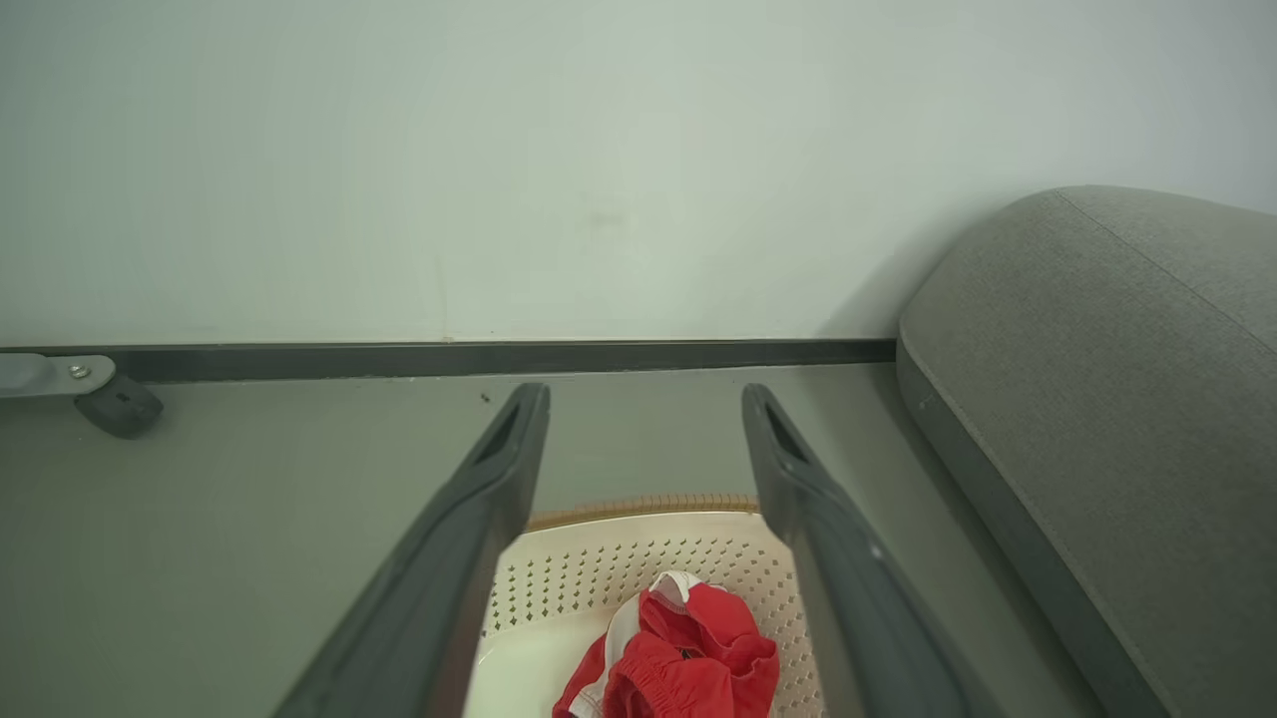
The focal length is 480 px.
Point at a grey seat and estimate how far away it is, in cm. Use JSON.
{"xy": [1088, 345], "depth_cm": 39.3}
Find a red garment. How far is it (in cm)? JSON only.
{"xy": [698, 666], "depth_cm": 32.0}
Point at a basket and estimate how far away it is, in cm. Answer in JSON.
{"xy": [574, 566], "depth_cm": 36.1}
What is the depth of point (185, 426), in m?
0.437
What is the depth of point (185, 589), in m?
0.355
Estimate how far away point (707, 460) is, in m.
0.542
